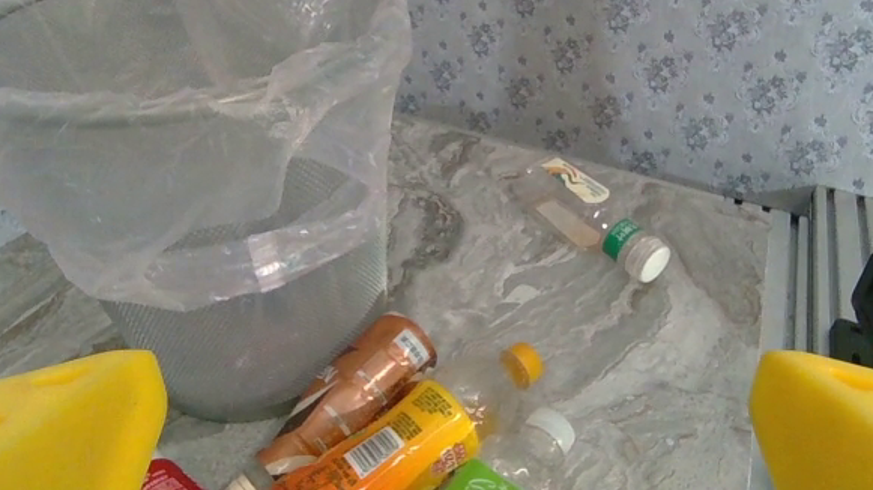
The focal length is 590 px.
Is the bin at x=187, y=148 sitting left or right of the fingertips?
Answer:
left
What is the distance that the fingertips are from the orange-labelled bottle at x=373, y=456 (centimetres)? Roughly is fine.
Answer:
30 centimetres
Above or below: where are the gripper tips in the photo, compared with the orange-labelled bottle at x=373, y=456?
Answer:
above
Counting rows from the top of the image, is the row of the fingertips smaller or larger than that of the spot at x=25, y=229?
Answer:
larger
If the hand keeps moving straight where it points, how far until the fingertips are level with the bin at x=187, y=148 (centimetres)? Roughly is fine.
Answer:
17 centimetres
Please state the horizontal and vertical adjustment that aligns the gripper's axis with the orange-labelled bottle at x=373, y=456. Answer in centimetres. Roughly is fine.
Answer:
5 centimetres left / 24 centimetres down
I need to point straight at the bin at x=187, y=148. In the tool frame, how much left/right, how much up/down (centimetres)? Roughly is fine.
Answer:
12 centimetres left / 4 centimetres down
